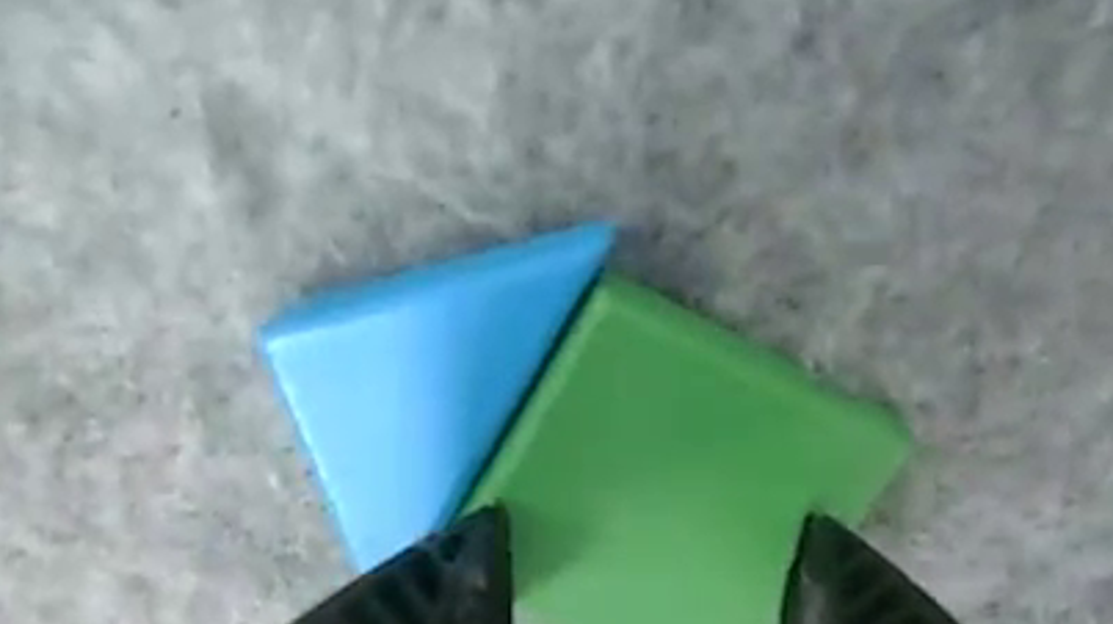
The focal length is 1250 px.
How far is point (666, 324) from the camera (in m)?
0.111
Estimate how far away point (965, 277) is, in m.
0.115
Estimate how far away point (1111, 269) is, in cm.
11.5
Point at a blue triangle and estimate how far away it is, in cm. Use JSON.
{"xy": [407, 368], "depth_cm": 11.5}
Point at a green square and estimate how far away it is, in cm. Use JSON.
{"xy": [666, 462], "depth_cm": 11.7}
